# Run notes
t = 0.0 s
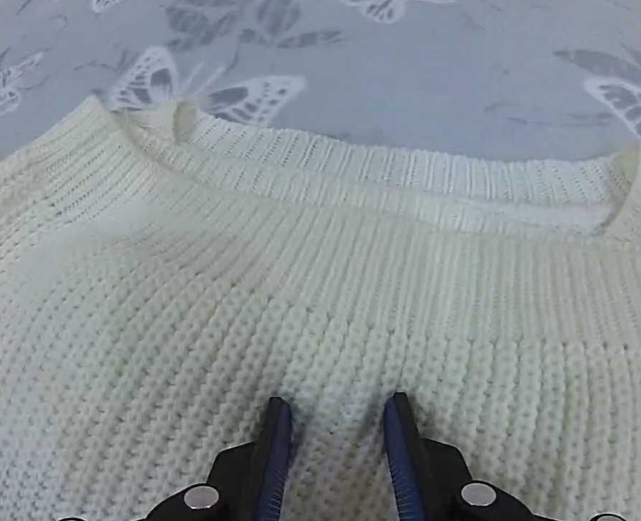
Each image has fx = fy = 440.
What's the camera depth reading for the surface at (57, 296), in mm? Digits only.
131
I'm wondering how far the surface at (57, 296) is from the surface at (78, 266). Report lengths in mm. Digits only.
13
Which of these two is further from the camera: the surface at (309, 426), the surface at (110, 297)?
surface at (110, 297)
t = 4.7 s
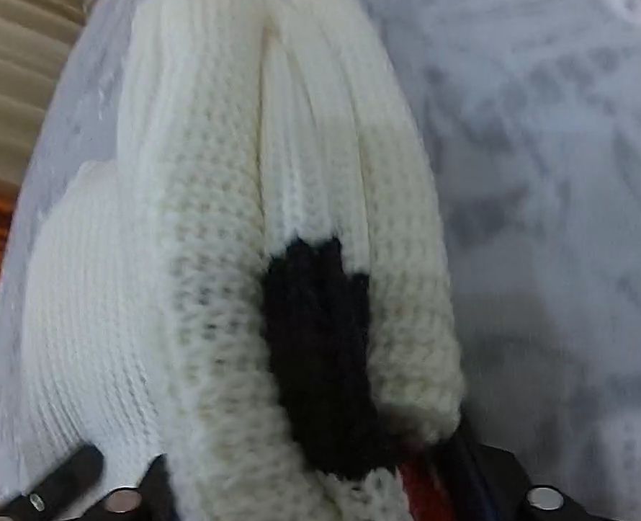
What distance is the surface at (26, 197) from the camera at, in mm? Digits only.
700
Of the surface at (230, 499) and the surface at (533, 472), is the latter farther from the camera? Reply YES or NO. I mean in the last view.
YES
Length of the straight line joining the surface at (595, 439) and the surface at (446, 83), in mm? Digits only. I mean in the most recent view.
122
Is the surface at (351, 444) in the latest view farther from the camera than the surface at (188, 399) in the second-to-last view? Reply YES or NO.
NO
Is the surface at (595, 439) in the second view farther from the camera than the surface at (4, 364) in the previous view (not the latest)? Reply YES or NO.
NO
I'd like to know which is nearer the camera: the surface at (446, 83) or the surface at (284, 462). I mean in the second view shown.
surface at (284, 462)
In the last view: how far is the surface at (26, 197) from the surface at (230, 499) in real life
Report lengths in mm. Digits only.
843
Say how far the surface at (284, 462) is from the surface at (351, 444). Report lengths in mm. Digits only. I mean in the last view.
13
